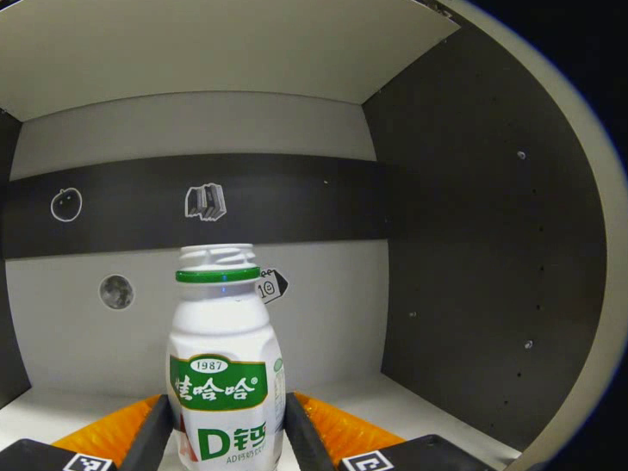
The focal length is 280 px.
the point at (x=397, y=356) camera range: 32 cm
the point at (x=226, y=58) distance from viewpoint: 25 cm
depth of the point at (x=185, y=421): 9 cm
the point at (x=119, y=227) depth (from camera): 24 cm
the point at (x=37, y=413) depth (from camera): 12 cm
